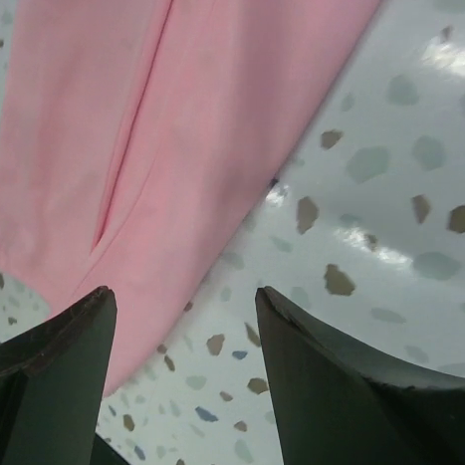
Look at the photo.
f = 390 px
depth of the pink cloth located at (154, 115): 248 mm
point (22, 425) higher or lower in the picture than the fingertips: Lower
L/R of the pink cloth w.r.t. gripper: Left
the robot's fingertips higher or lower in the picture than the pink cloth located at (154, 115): Lower
